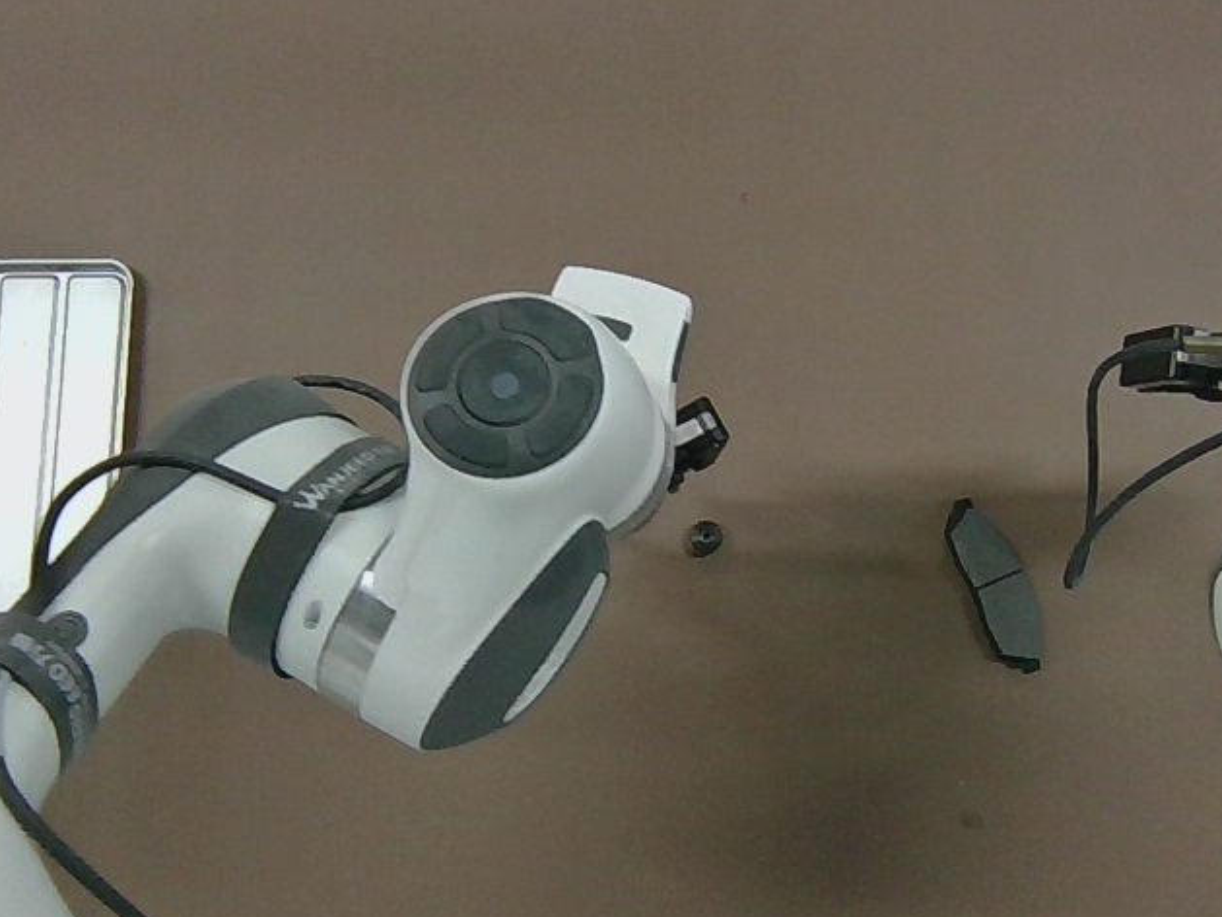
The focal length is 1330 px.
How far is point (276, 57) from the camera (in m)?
0.915
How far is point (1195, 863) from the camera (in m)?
0.850
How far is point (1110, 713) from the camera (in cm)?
85.9
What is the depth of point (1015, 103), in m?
0.919
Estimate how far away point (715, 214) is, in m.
0.898
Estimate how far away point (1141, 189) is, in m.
0.903
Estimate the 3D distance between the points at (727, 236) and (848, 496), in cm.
19.3
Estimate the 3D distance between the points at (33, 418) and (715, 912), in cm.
54.6
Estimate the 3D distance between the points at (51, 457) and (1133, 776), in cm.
72.9
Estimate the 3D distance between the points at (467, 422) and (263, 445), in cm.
9.5
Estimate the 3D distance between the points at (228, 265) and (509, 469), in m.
0.518
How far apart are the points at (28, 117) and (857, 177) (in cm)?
56.4
